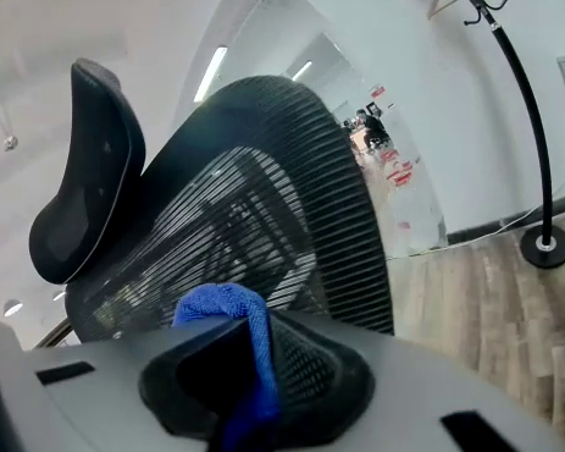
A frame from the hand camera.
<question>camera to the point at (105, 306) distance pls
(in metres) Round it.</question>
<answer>roughly 0.18 m</answer>
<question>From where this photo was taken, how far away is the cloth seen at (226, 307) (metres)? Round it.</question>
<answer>roughly 0.10 m</answer>
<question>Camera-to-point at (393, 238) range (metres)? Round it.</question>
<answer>roughly 1.45 m</answer>
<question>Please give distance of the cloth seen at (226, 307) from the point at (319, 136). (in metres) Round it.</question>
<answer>roughly 0.11 m</answer>
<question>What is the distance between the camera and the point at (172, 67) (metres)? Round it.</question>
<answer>roughly 1.23 m</answer>
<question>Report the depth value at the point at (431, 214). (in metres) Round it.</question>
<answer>roughly 1.05 m</answer>
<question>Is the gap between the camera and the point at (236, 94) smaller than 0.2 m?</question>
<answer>yes</answer>
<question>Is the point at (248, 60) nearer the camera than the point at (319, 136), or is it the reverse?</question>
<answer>the point at (319, 136)</answer>
